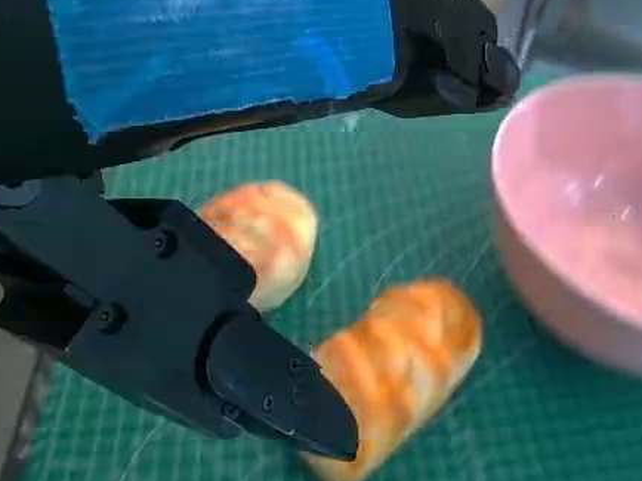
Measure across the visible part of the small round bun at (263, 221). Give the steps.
Actual size ≈ 6.7 cm
Edge pixels: (242, 185), (299, 283)
Size in pixels = sqrt((299 - 242)^2 + (283 - 185)^2) = 113 px
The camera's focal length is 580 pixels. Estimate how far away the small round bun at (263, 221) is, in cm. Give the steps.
Distance from the camera = focal length * actual size / size in pixels = 580 * 6.7 / 113 = 34.4 cm
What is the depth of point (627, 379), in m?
0.33
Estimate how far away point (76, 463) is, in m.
0.27
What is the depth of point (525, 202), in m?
0.36
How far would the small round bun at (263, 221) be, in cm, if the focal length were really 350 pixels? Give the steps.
Distance from the camera = focal length * actual size / size in pixels = 350 * 6.7 / 113 = 20.8 cm
